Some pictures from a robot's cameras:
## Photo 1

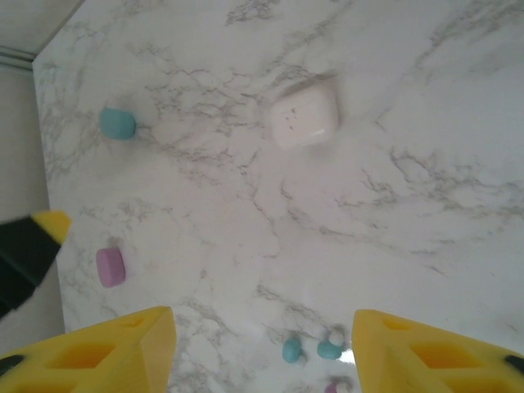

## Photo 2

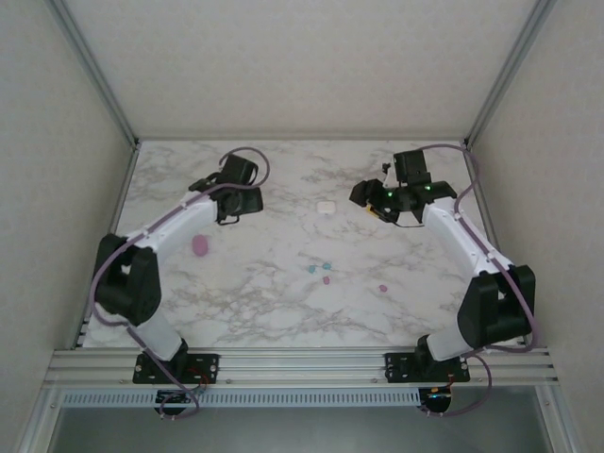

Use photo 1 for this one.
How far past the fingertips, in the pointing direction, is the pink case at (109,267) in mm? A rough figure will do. 310
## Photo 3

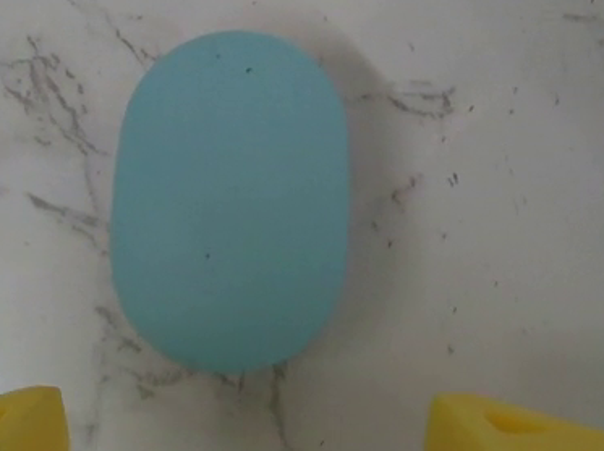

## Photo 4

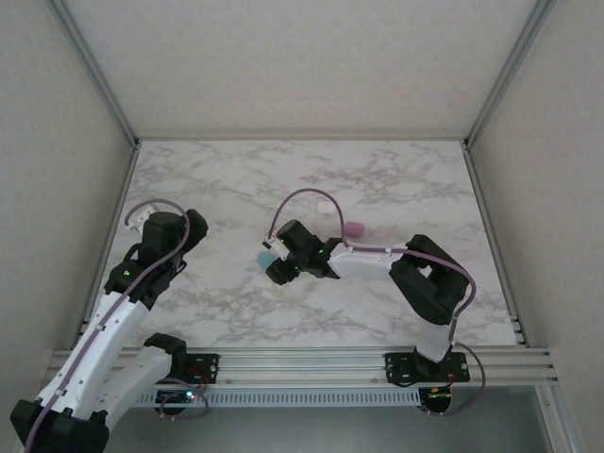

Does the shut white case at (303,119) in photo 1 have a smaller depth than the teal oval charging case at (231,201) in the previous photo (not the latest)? no
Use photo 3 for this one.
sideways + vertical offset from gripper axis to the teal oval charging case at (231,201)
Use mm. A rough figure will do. 3 left, 21 up
